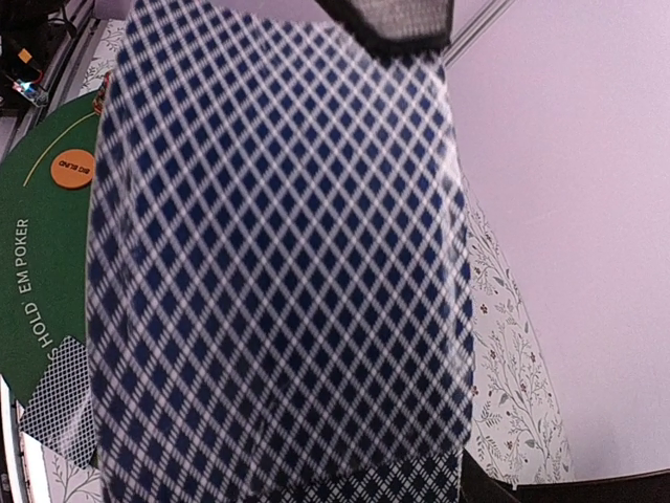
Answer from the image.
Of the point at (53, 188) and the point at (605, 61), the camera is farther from the point at (605, 61).
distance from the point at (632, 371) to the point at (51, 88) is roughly 907 millimeters
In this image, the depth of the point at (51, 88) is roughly 296 millimeters.
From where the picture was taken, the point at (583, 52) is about 474 millimeters away.
